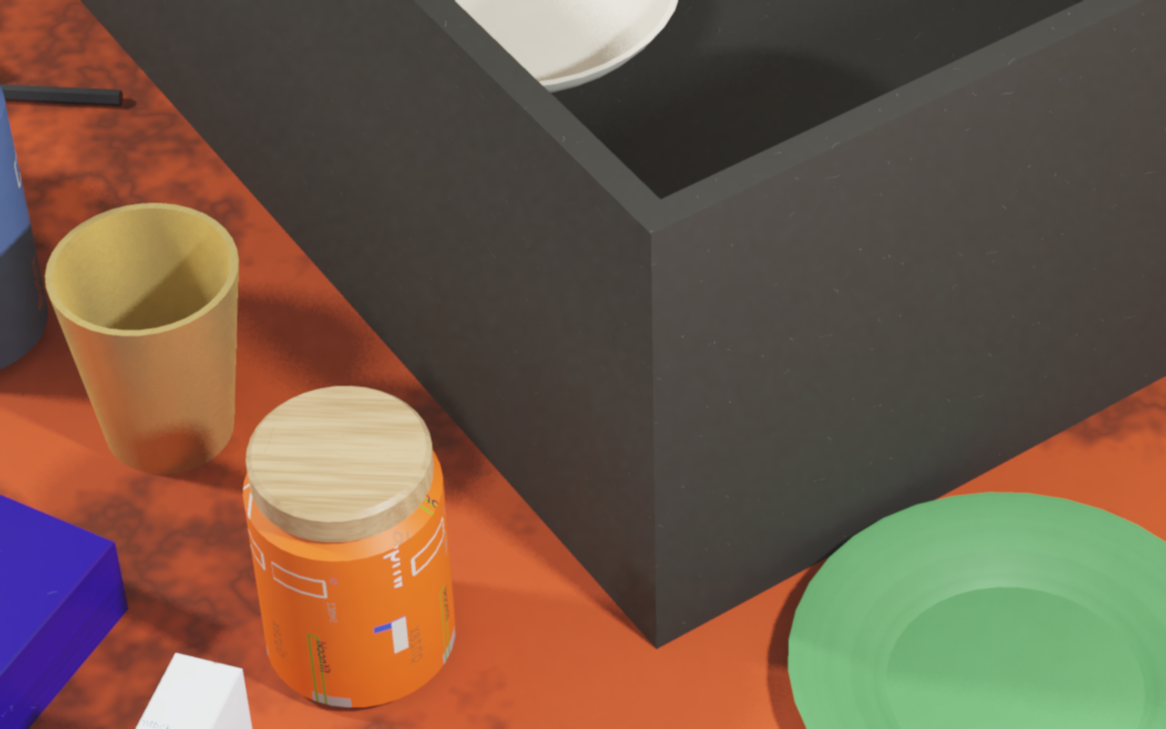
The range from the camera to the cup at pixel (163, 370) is 120.8 centimetres.
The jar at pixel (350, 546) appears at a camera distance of 110.6 centimetres.
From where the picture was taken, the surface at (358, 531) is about 110.1 centimetres away.
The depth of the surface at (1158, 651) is 117.3 centimetres.
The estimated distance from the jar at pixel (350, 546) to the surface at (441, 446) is 16.8 centimetres.
